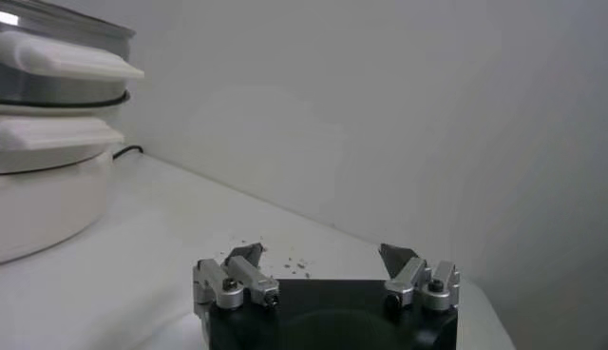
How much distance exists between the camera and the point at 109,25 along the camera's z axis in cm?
27.8

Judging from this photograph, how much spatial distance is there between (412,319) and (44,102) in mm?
300

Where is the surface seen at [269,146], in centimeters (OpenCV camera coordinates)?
(-6.8, -5.2, 55.1)

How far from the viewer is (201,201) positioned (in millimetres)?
503

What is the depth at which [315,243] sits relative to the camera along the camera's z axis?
485mm

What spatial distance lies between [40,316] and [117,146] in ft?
1.40

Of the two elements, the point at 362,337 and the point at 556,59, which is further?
the point at 556,59

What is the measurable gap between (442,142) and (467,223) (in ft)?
0.46

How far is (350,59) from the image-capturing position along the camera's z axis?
1.596ft

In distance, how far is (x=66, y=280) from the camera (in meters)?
0.28

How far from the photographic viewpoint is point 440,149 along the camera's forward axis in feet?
1.59

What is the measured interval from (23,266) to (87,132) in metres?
0.14

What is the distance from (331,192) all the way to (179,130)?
0.31 m

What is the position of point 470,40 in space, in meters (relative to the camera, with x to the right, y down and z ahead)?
(0.233, -0.194, 0.440)

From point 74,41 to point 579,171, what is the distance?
0.62 m

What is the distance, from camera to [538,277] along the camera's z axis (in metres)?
0.49

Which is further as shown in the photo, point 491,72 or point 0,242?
point 491,72

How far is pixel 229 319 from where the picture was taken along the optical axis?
135 millimetres

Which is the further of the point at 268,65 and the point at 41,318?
the point at 268,65

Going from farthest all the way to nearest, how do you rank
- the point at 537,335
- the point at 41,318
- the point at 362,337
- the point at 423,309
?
the point at 537,335 → the point at 41,318 → the point at 423,309 → the point at 362,337

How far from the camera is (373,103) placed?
49.2 centimetres

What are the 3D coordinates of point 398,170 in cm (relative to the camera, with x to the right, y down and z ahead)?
(14.8, -0.9, 50.6)

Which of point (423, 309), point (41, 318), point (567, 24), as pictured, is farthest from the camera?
point (567, 24)
